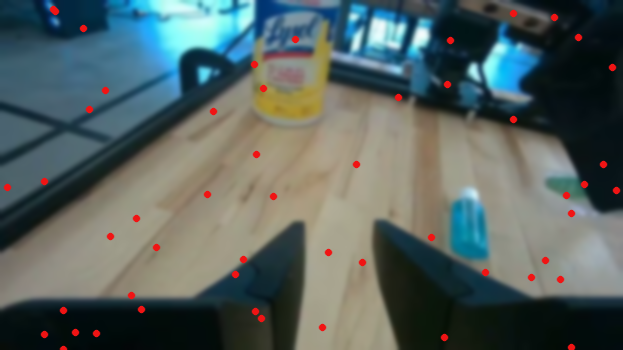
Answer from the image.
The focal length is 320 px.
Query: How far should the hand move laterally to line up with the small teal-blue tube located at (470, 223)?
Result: Should be 15.0 cm to the right.
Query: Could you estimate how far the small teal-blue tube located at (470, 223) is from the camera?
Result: Roughly 32.1 cm.
